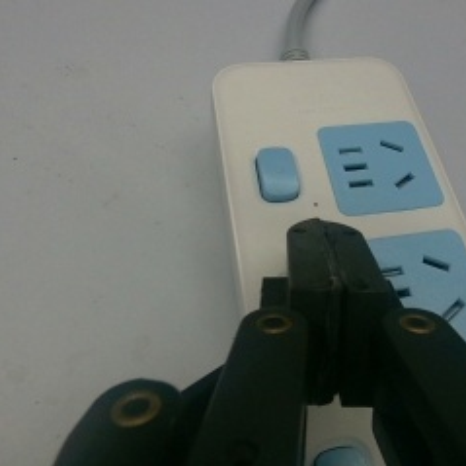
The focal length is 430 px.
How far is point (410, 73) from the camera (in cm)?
20.0
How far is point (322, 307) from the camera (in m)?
0.075
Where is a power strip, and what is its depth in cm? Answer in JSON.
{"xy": [328, 153], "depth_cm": 13.4}
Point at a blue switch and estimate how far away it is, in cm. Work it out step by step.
Position in the image: (277, 172)
Opposite edges: (258, 175), (297, 175)
Size in pixels = 297 - 258 = 39 px
Physical size ≈ 1.2 cm
Depth = focal length * physical size / size in pixels = 430 * 1.2 / 39 = 13.2 cm
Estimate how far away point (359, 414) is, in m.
0.097
